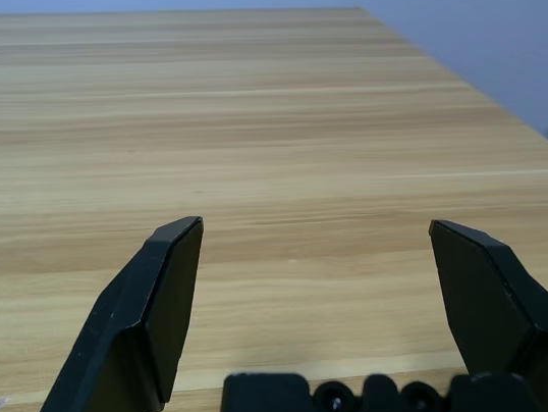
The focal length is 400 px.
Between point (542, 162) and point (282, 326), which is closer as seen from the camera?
point (282, 326)

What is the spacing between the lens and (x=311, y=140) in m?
0.359

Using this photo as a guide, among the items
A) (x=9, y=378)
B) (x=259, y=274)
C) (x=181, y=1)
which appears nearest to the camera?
(x=9, y=378)

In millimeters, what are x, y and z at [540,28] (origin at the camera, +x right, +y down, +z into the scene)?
(544, -363, 805)

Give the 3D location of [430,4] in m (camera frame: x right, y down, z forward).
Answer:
(0.301, -0.387, 0.766)

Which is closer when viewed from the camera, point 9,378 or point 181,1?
point 9,378

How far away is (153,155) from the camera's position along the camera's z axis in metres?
0.334

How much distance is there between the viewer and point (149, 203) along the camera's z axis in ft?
0.921

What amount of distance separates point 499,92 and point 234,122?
2.431ft

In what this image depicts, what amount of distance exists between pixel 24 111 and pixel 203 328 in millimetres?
345

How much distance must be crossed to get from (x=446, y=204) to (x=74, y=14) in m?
0.735

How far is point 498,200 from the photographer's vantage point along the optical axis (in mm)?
294

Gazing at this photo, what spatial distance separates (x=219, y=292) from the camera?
224mm

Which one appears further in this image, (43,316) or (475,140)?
(475,140)

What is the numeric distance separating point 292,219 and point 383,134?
0.152 meters

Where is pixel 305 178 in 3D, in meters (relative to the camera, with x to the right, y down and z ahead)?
(0.024, -0.021, 0.312)

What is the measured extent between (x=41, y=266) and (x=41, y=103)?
27.1 centimetres

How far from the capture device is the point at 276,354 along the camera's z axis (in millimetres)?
191

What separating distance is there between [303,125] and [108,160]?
0.174m

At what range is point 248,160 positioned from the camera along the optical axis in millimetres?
331

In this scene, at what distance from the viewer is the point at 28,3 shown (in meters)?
0.713

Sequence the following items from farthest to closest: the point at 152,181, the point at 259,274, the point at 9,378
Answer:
the point at 152,181 → the point at 259,274 → the point at 9,378

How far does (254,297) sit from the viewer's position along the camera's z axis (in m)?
0.220
